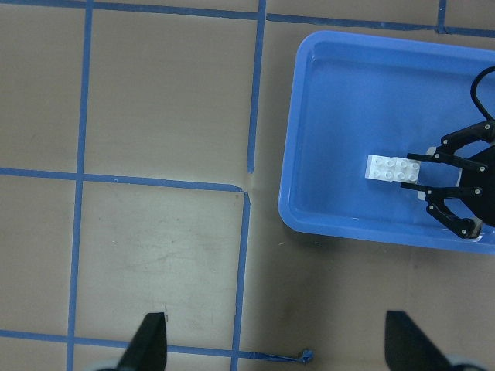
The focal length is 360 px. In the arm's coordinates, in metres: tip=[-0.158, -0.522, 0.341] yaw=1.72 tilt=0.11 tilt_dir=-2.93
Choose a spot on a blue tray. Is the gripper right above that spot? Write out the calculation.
Blue tray: pixel (372, 96)
Spot straight below the gripper: (262, 226)
Offset right in the picture: about 0.156 m
Offset up in the picture: about 0.179 m
Picture right, in the arm's axes = (cos(yaw), sin(yaw)) = (cos(1.72), sin(1.72)) = (-0.149, 0.989)
Picture up, in the arm's axes = (-sin(yaw), cos(yaw)) = (-0.989, -0.149)
Move = offset right * picture right + offset up * picture up = 0.156 * (-0.149, 0.989) + 0.179 * (-0.989, -0.149) = (-0.200, 0.128) m
Target = tip + move = (-0.158, -0.522) + (-0.200, 0.128) = (-0.358, -0.394) m
Distance to move = sqrt((-0.200)^2 + 0.128^2) = 0.237 m
Lined up (within 0.02 m)? 0.237 >= 0.02, so no
